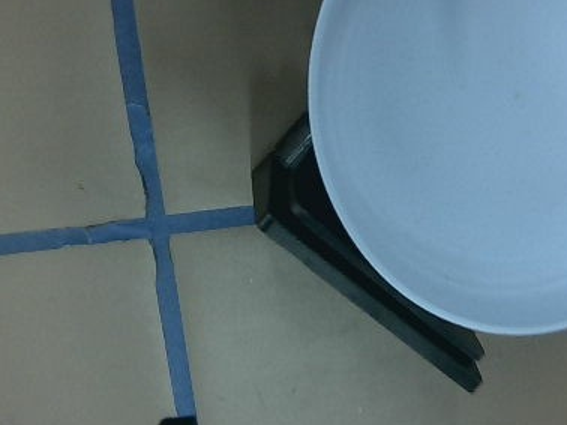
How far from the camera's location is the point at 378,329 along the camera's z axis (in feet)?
1.216

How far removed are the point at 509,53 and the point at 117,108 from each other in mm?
181

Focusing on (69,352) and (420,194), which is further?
(69,352)

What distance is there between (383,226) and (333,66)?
7.0cm

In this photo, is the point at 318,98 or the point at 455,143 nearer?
the point at 318,98

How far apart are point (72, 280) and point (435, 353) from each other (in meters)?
0.177

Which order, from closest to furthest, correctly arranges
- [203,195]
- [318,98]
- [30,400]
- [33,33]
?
[318,98] → [33,33] → [203,195] → [30,400]

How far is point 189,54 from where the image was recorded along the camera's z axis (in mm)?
322

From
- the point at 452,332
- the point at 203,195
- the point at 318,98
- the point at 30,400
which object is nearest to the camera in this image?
the point at 318,98

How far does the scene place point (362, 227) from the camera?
0.279 meters

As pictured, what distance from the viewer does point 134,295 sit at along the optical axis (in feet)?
1.161

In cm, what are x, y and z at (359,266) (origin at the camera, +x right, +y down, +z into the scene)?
(3.1, 2.2, 28.3)

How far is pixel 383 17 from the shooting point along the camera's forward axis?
284 millimetres

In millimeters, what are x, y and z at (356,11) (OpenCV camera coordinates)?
(29, -80, 273)

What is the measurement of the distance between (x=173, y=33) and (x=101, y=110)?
0.048 metres

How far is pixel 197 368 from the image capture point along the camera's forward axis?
0.369 meters

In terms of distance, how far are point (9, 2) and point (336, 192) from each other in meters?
0.167

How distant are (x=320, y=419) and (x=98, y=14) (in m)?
0.236

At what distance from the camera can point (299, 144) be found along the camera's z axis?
1.042ft

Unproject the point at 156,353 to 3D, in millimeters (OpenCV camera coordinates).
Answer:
(-64, 71, 364)

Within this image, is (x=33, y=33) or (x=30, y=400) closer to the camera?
(x=33, y=33)

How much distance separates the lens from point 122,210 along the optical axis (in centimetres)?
34.1

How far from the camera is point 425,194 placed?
1.003 ft
